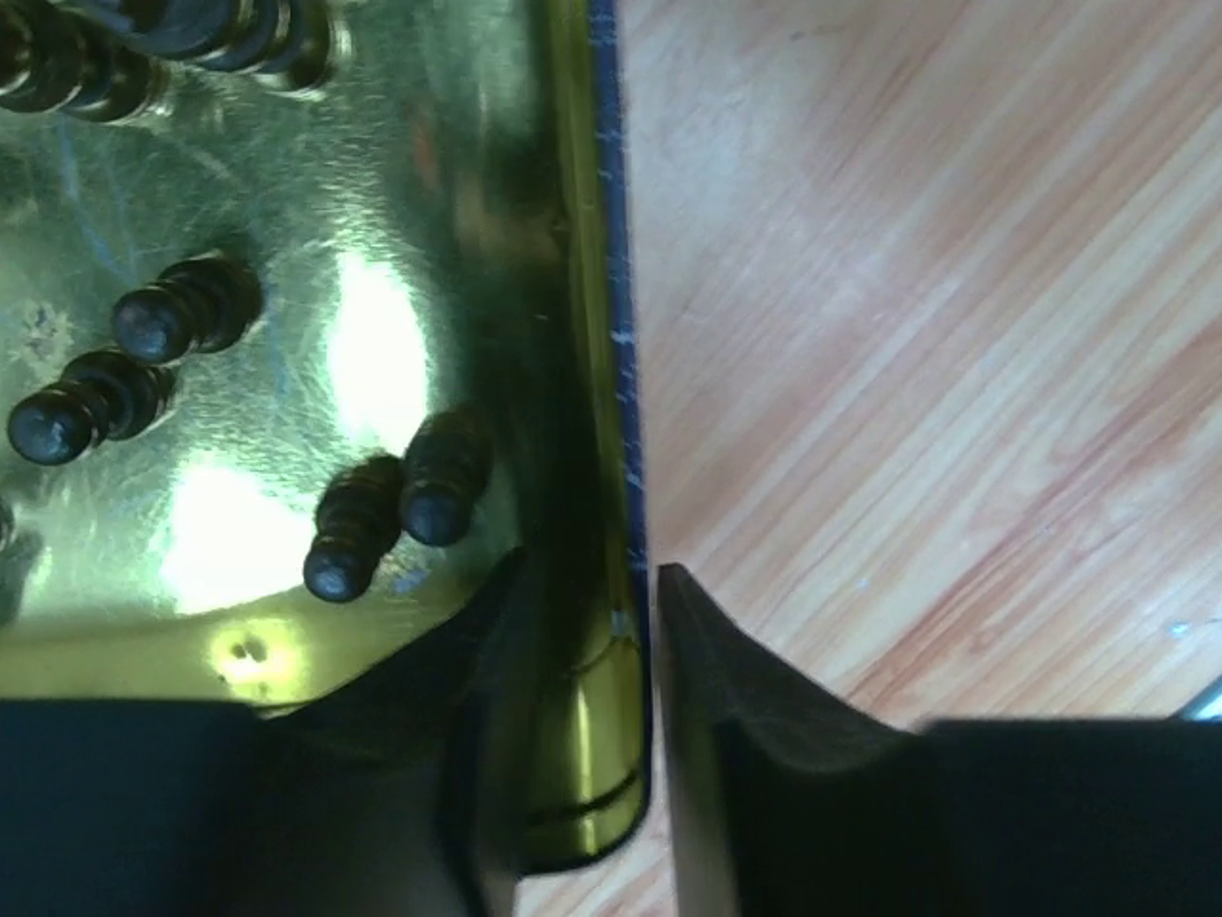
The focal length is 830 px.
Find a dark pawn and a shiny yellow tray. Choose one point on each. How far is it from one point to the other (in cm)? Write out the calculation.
Dark pawn: pixel (105, 402), depth: about 13.3 cm
Shiny yellow tray: pixel (403, 191), depth: about 13.6 cm
Gap across the image: about 5.9 cm
Depth gap = 13.6 - 13.3 = 0.3 cm
Straight-line distance = sqrt(gap across the image^2 + depth gap^2) = sqrt(5.9^2 + 0.3^2) = 5.9 cm
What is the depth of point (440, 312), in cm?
14.3
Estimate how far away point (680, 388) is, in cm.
15.7
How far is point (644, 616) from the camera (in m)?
0.127
